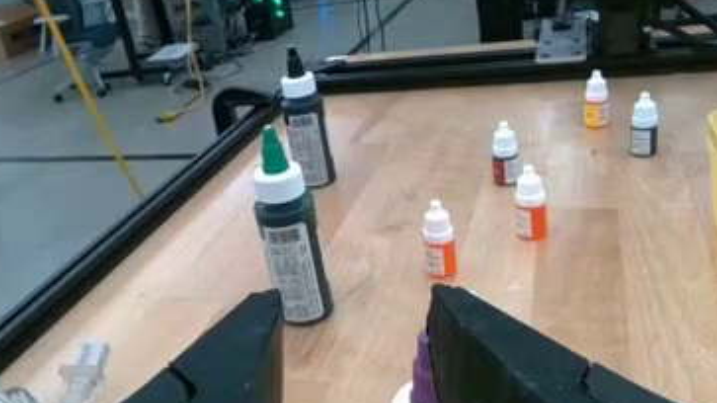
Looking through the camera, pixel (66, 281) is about 0.44 m away.
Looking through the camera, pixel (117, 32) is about 4.19 m away.
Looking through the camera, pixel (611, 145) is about 0.55 m away.
